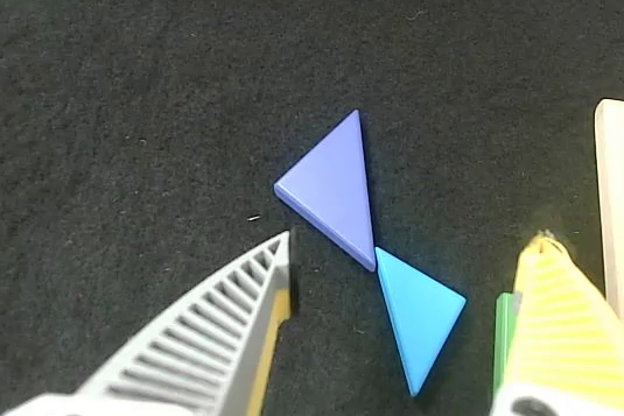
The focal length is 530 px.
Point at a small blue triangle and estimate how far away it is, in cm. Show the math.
Position in the image: (418, 315)
Edges: (391, 323), (464, 303)
Size in pixels = √((464 − 391)² + (323 − 303)²) = 76 px
Physical size ≈ 2.5 cm
Distance = focal length × physical size ÷ size in pixels = 530 × 2.5 ÷ 76 = 17.4 cm
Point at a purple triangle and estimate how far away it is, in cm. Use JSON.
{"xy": [334, 189], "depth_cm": 19.5}
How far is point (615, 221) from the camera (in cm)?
18.7
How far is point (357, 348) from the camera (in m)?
0.173
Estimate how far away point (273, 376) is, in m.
0.170
